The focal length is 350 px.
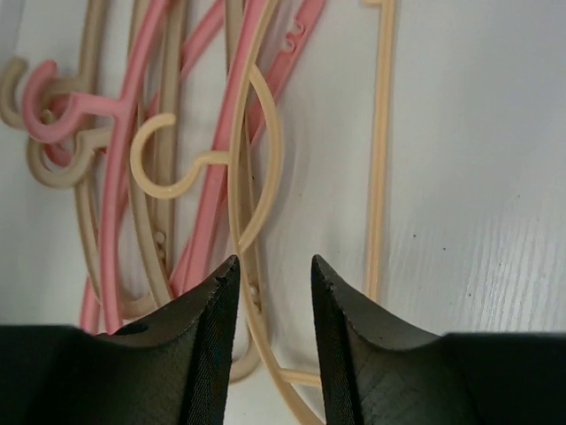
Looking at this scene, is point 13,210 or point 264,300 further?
point 13,210

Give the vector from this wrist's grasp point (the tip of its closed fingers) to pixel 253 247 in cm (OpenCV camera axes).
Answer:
(-1.8, 0.4, 11.1)

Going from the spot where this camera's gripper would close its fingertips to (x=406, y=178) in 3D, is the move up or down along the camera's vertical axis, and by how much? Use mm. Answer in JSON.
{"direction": "up", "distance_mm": 46}

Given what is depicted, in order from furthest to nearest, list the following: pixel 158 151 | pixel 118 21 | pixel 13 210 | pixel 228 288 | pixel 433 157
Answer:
pixel 13 210 → pixel 118 21 → pixel 158 151 → pixel 433 157 → pixel 228 288

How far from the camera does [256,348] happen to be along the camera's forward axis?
26.5 centimetres

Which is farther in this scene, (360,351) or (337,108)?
(337,108)

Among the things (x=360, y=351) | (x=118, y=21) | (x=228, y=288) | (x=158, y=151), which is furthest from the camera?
(x=118, y=21)

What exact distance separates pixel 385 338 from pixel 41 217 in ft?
1.274

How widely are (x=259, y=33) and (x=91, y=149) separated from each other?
0.588 feet

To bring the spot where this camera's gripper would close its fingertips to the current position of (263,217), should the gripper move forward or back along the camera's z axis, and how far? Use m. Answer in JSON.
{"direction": "forward", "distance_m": 0.096}

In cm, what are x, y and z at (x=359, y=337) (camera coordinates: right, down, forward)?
(1.5, 2.4, 6.8)

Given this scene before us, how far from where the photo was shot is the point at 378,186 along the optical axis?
0.244m

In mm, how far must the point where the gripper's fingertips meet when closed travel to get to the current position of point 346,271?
116

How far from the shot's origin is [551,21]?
21.6 cm

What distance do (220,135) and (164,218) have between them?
88 millimetres

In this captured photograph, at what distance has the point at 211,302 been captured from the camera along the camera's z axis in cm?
9.3

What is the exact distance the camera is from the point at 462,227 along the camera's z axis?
0.229 metres

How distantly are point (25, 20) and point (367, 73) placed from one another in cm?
36.8

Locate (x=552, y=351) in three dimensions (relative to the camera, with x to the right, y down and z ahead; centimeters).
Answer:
(2.6, 1.3, 3.3)

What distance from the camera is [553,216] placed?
0.698 ft

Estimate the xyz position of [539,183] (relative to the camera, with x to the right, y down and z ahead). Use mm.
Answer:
(162, -20, 216)

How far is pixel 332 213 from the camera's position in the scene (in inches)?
10.10

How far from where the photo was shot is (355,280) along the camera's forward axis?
25.0cm

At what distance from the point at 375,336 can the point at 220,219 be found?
220 millimetres

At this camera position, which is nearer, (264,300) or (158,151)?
(264,300)

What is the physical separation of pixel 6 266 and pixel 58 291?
3.06 inches

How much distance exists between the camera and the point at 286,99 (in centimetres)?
27.0
